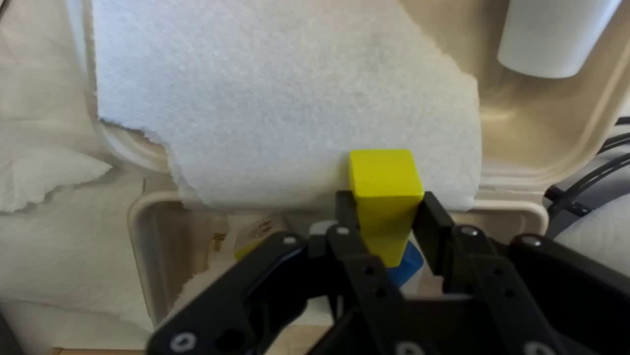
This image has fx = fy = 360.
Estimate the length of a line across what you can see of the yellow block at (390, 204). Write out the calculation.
Physical size ≈ 5.6 cm
Endpoints: (378, 149), (402, 256)
Apparent size = √((402 - 378)² + (256 - 149)²) = 110 px
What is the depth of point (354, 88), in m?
0.178
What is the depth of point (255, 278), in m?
0.100
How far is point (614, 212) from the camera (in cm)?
19.0
